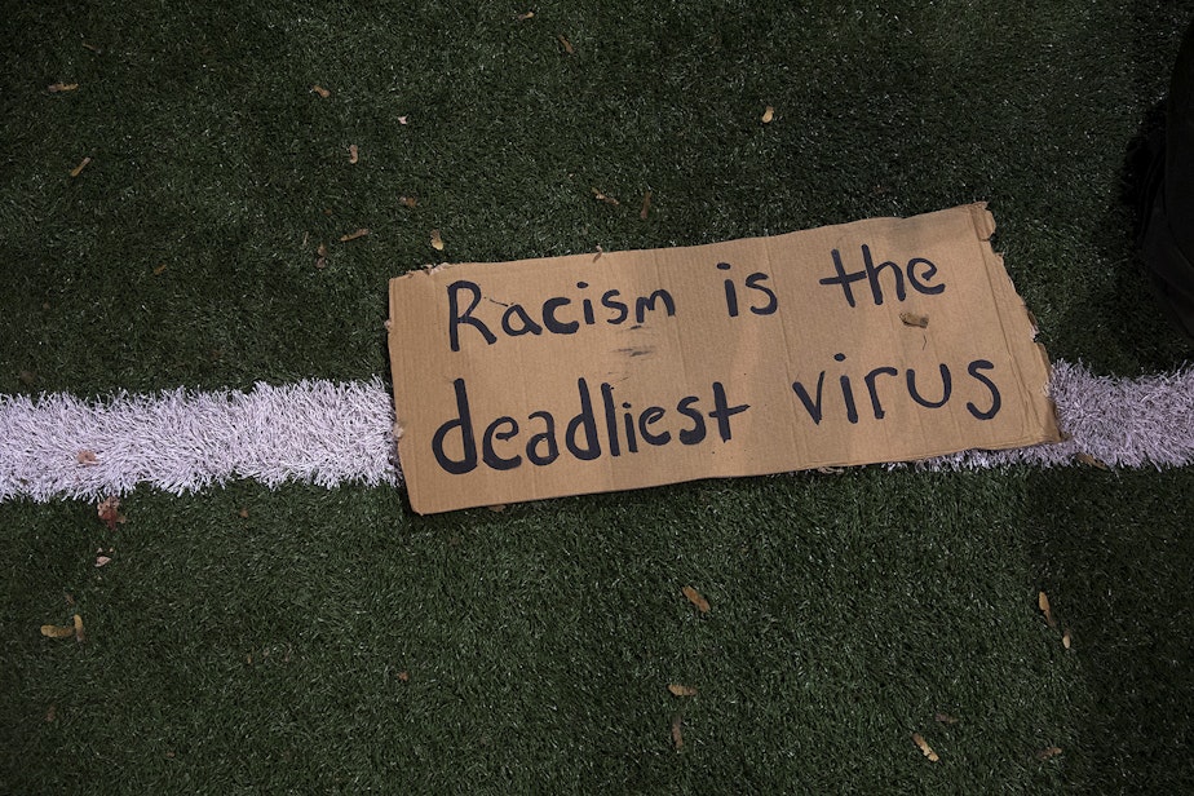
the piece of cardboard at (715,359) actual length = 64 centimetres.
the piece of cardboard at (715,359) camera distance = 84 centimetres.
